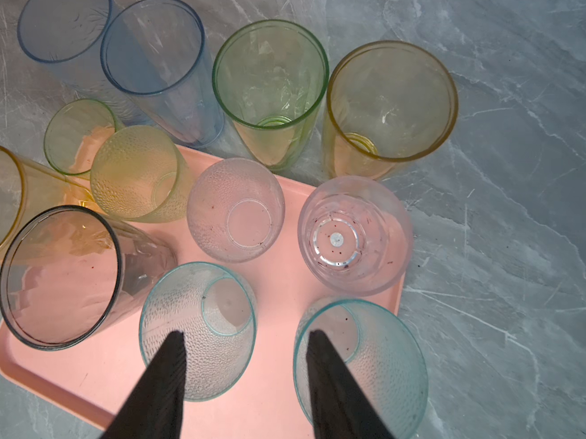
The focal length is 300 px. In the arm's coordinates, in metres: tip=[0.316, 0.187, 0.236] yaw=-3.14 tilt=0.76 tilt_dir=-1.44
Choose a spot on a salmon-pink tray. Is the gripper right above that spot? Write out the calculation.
Salmon-pink tray: at (84, 377)
Going straight down, the gripper lands at: (278, 297)
Error right in the picture ≈ -0.198 m
Error up in the picture ≈ -0.077 m
Picture right, in the arm's axes = (cos(yaw), sin(yaw)) = (cos(-3.14), sin(-3.14)) = (-1.000, -0.002)
Picture up, in the arm's axes = (-sin(yaw), cos(yaw)) = (0.002, -1.000)
Move = error right × picture right + error up × picture up = -0.198 × (-1.000, -0.002) + (-0.077) × (0.002, -1.000) = (0.198, 0.077) m
New position = tip + move = (0.316, 0.187) + (0.198, 0.077) = (0.514, 0.264) m
Distance to move = √(0.198² + 0.077²) = 0.212 m
Lined up (within 0.02 m)? 0.212 ≥ 0.02, so no
